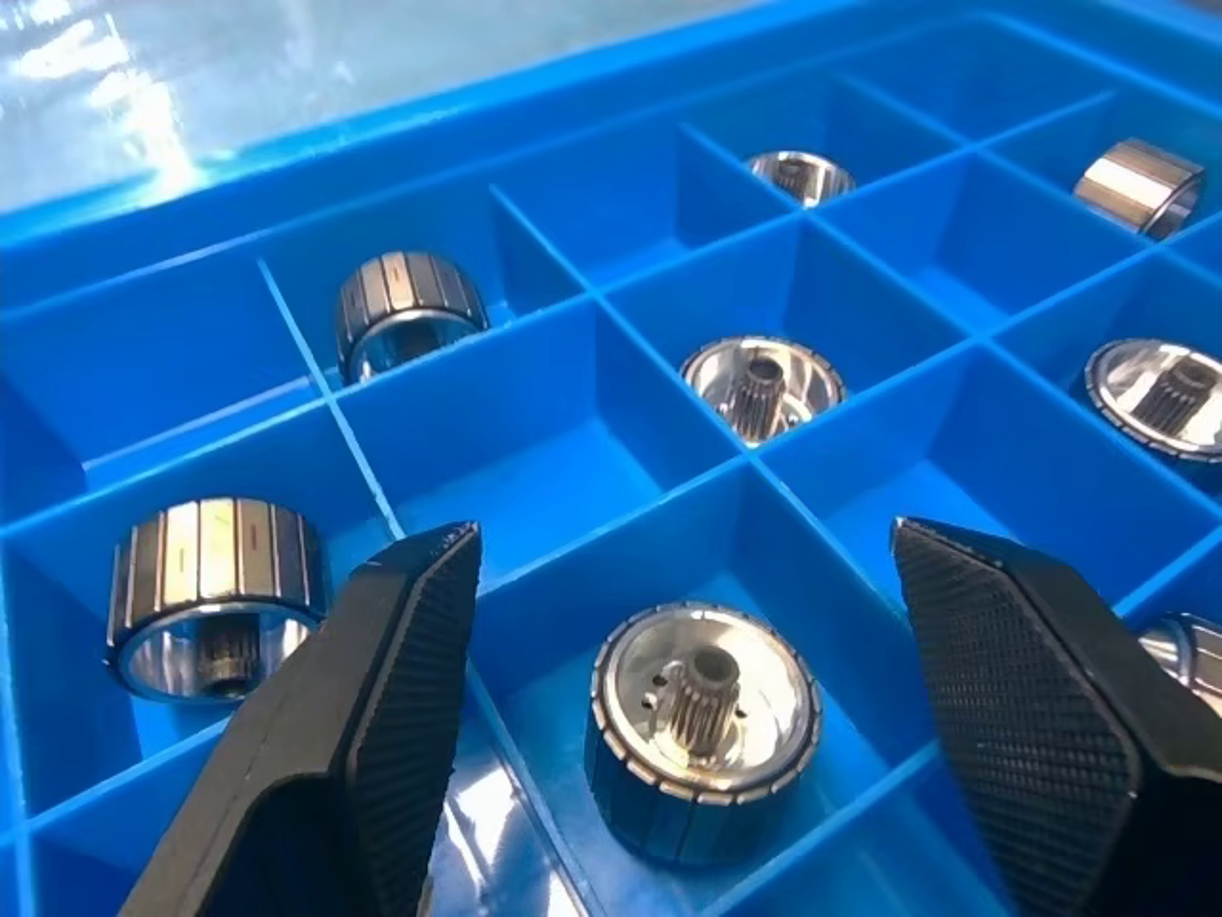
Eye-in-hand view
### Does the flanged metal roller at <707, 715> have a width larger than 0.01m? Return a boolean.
true

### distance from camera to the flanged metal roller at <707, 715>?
The estimated depth of the flanged metal roller at <707, 715> from the camera is 0.104m.

